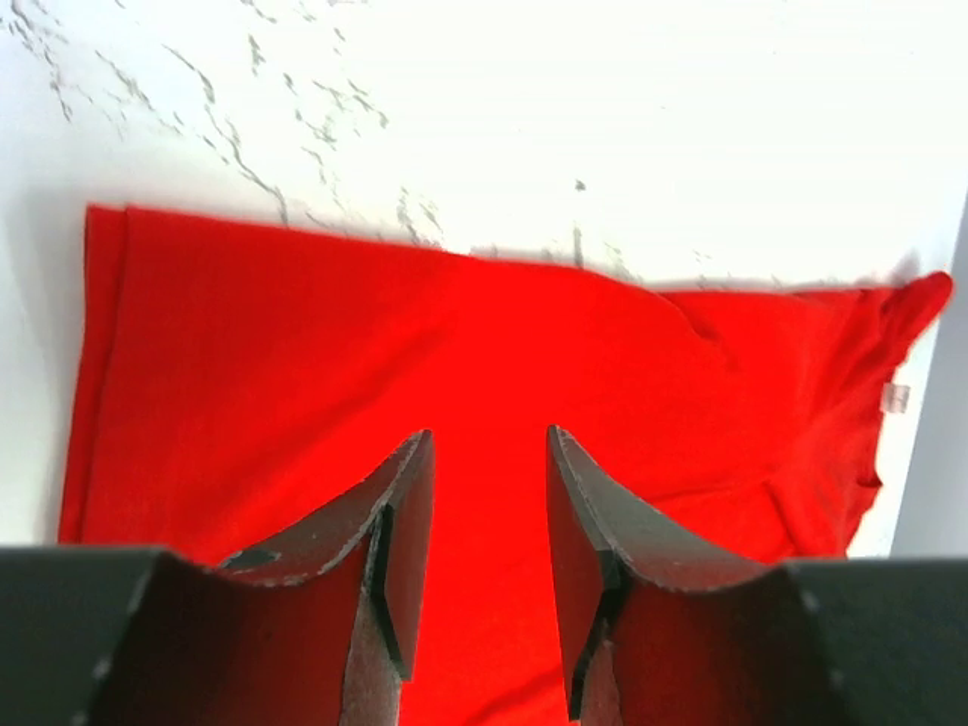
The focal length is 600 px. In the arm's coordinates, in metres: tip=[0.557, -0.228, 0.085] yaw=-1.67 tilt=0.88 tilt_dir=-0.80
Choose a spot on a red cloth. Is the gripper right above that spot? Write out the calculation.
Red cloth: pixel (260, 362)
Where the gripper would land: (373, 386)
Gap right in the picture ≈ -0.036 m
Gap up in the picture ≈ 0.014 m
Picture right, in the arm's axes = (cos(yaw), sin(yaw)) = (cos(-1.67), sin(-1.67)) = (-0.099, -0.995)
Picture up, in the arm's axes = (-sin(yaw), cos(yaw)) = (0.995, -0.099)
Move = gap right * picture right + gap up * picture up = -0.036 * (-0.099, -0.995) + 0.014 * (0.995, -0.099) = (0.017, 0.034) m
Target = tip + move = (0.557, -0.228) + (0.017, 0.034) = (0.574, -0.194) m
Length of the move = sqrt(0.017^2 + 0.034^2) = 0.038 m
Lined up (within 0.02 m)? 0.038 >= 0.02, so no
